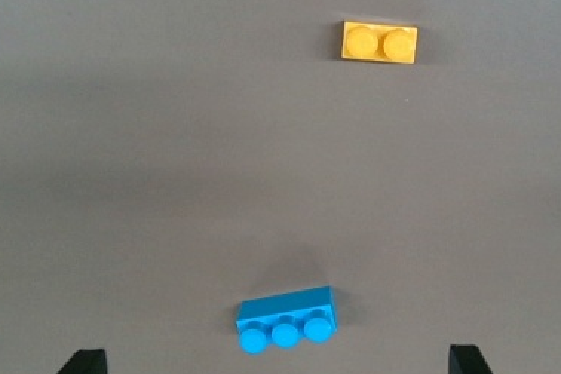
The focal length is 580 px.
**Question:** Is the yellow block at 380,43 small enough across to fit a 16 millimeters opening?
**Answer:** no

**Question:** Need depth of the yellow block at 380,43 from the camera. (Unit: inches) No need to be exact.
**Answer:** 19 inches

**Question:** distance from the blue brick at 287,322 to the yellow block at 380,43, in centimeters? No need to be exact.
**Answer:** 28 centimeters

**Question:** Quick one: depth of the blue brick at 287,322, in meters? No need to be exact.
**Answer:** 0.55 meters

